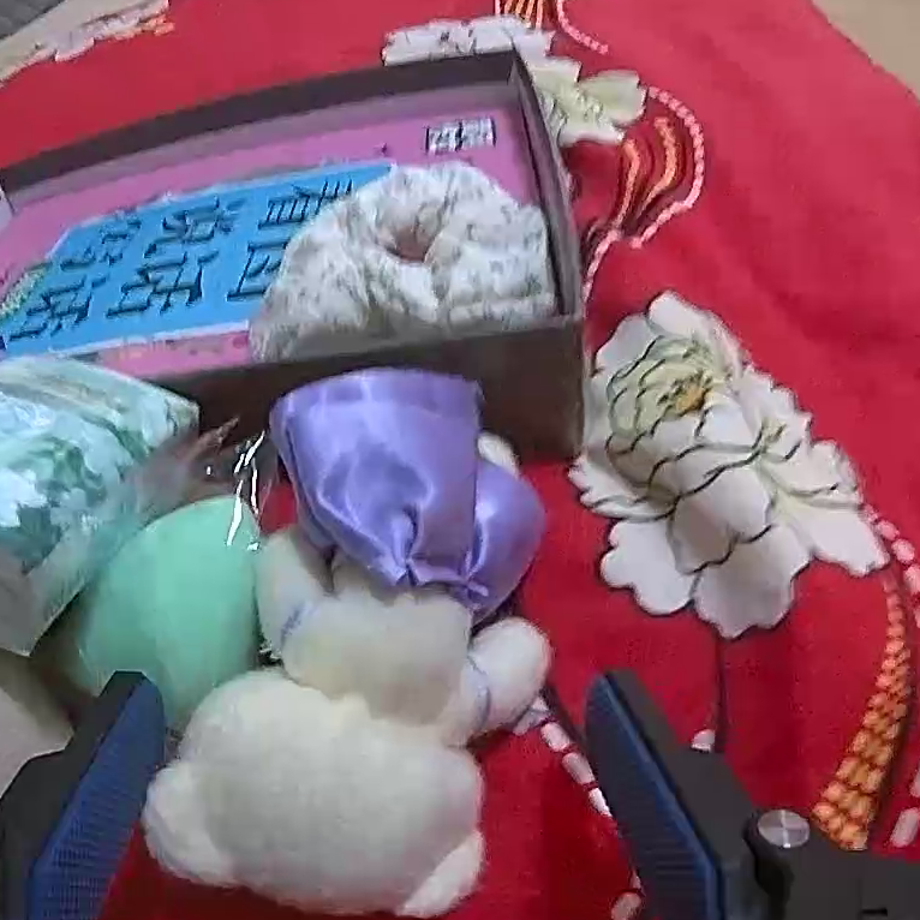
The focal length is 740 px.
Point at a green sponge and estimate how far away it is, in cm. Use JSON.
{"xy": [172, 609], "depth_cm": 13.0}
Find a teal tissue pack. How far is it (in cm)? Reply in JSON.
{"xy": [3, 489], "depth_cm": 10.8}
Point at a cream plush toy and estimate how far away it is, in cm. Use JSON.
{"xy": [338, 765], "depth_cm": 11.2}
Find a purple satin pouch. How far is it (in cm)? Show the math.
Position in the image: (399, 476)
Edges: (343, 373), (479, 617)
Apparent size = √((479 − 343)² + (617 − 373)²) = 279 px
Physical size ≈ 5.2 cm
Depth = focal length × physical size / apparent size = 740 × 5.2 / 279 = 13.8 cm
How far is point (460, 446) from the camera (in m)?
0.136
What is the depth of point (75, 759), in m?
0.091
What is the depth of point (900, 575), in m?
0.127
